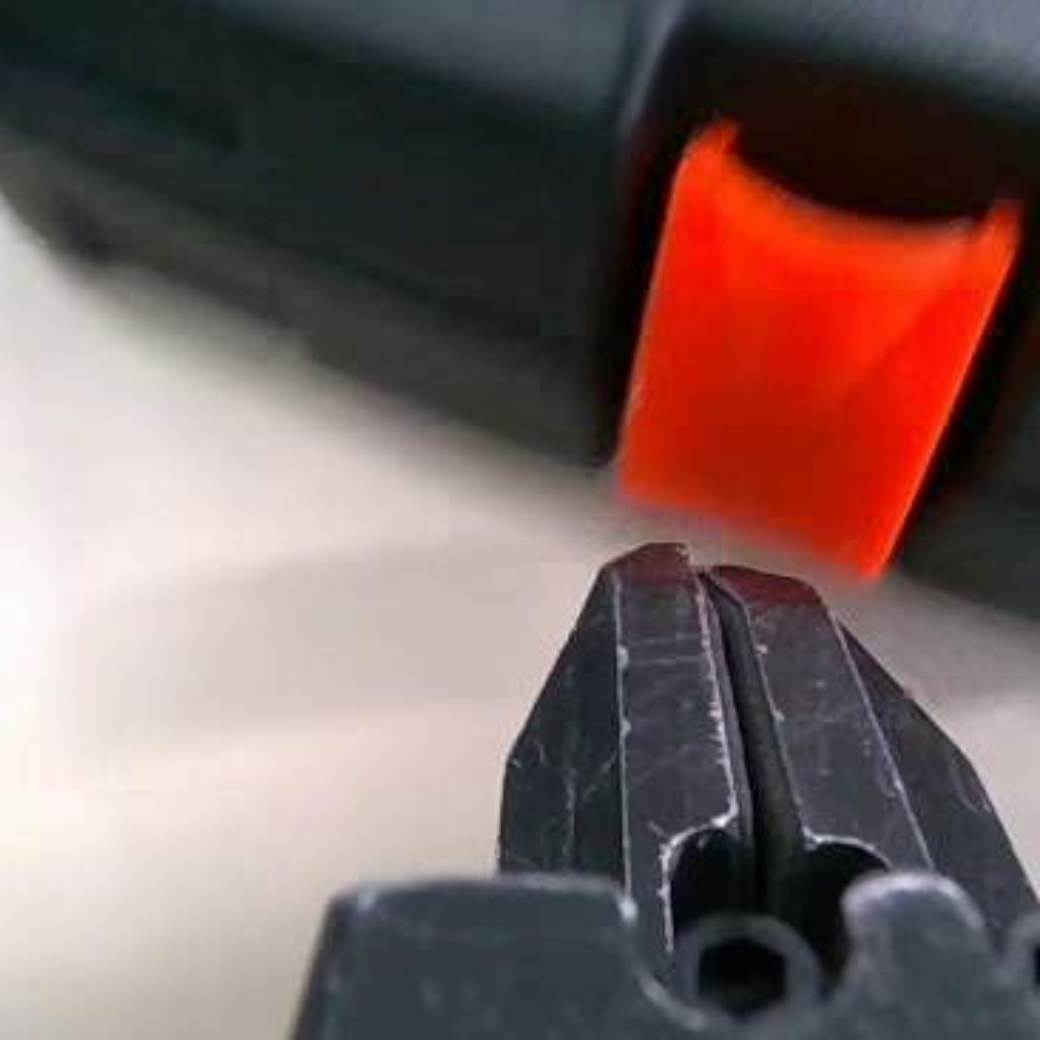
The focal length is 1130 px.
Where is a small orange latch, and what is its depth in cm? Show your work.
Location: (811, 333)
Opposite edges: (651, 296), (956, 396)
Size in pixels = √((956 − 651)² + (396 − 296)²) = 321 px
Actual size ≈ 2.7 cm
Depth = focal length × actual size / size in pixels = 1130 × 2.7 / 321 = 9.5 cm
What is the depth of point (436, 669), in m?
0.123
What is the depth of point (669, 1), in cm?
8.8
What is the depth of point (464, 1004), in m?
0.046
